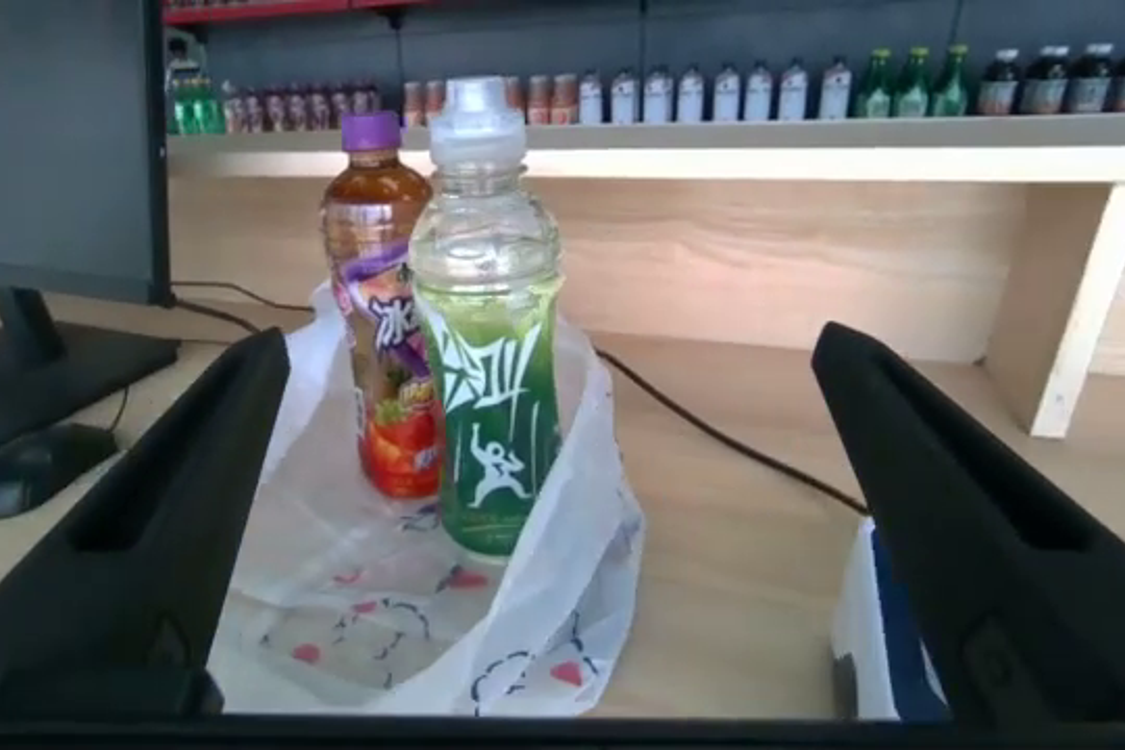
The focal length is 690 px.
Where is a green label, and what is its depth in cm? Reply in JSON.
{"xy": [488, 336], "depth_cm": 28.2}
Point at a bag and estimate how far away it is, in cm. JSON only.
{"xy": [376, 623], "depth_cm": 31.9}
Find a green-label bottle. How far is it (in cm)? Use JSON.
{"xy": [951, 90], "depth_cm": 155.7}
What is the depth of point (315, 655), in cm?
30.6
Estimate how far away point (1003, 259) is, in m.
0.469
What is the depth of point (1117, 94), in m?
1.451
